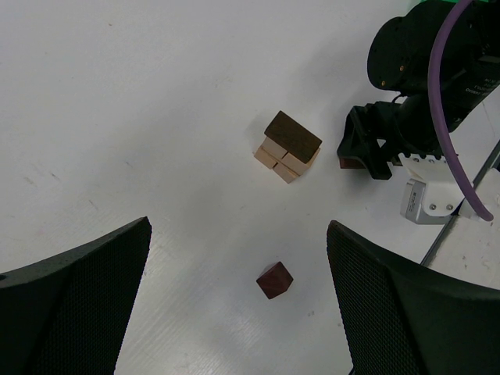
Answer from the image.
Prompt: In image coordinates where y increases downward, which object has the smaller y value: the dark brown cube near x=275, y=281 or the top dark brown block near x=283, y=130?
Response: the top dark brown block

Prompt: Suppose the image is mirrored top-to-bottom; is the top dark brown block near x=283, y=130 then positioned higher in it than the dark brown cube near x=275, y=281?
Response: no

